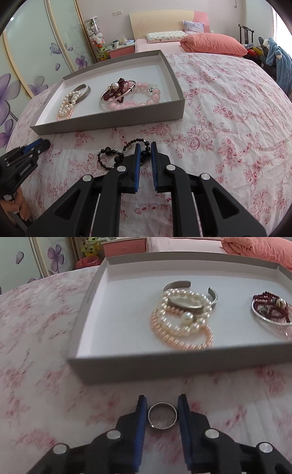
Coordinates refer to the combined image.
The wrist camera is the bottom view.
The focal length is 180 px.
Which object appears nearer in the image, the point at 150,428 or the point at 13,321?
the point at 150,428

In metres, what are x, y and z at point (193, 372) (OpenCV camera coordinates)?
(0.037, 0.014, 0.136)

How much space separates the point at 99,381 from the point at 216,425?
0.10 meters

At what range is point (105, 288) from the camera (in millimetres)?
242

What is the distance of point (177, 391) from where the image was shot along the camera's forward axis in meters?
0.14

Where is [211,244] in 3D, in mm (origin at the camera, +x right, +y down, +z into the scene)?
(559, -1007, 1292)

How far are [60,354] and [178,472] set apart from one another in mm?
153

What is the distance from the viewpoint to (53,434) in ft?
0.39

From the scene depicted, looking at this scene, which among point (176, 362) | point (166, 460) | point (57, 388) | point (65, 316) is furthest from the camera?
point (65, 316)

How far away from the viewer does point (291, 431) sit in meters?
0.10

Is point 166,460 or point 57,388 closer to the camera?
point 166,460

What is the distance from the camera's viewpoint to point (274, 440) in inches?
3.81

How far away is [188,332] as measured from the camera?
0.538 ft

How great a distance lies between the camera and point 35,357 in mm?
172

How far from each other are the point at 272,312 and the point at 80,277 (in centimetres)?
31.4

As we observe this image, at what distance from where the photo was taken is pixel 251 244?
2.719 feet

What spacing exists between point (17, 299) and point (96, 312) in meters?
0.24
